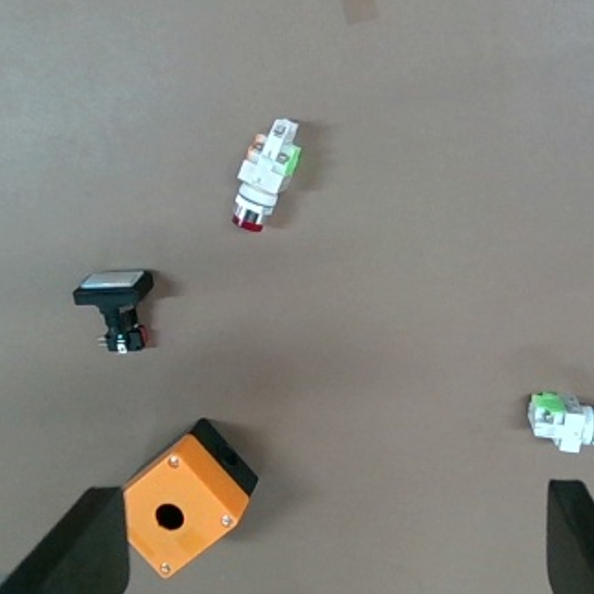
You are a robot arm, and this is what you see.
Carrying the small black button to the white-green part without red cap at <572, 422> means a horizontal move to the right in the frame.
As seen in the photo, from the orange box at <184, 497> the gripper is off to the right.
